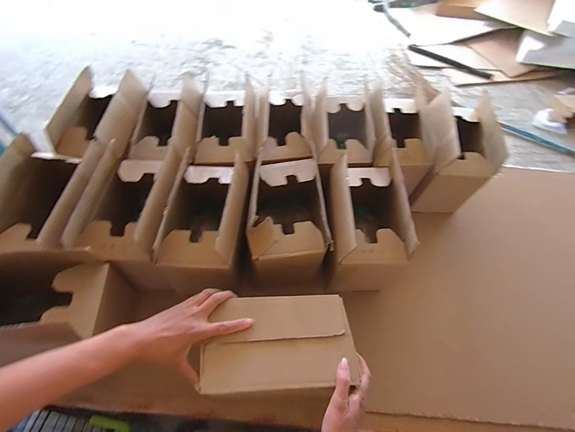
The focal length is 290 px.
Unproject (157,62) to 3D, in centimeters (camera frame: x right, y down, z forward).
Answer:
(-102.0, -120.3, 224.0)

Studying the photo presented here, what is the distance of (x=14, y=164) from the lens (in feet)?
1.712

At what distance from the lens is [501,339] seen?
0.822 metres

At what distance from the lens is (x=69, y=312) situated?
1.406 ft

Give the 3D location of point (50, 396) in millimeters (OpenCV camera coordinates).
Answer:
(-282, 214, 340)

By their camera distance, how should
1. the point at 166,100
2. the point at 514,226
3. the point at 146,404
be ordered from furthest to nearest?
the point at 514,226, the point at 166,100, the point at 146,404

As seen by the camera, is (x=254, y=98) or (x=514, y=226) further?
(x=514, y=226)

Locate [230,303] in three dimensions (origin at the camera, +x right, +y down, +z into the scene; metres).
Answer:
(-0.093, 0.141, 0.465)

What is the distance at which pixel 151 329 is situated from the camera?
0.410 m

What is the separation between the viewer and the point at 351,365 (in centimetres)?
41.8

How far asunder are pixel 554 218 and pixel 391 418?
0.742 meters

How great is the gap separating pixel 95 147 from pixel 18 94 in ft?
7.226

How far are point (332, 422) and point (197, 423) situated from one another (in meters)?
0.901

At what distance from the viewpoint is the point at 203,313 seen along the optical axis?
1.432 ft

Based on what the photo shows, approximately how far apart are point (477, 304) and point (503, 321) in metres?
0.084

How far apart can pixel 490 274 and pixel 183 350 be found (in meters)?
0.962

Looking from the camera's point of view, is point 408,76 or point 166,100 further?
point 408,76

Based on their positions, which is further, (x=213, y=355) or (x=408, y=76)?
(x=408, y=76)

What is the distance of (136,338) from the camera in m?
0.394

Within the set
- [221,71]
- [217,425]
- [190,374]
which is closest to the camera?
[190,374]

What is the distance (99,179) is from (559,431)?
97.6cm

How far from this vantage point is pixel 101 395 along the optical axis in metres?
0.491

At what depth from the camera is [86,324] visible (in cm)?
42.9
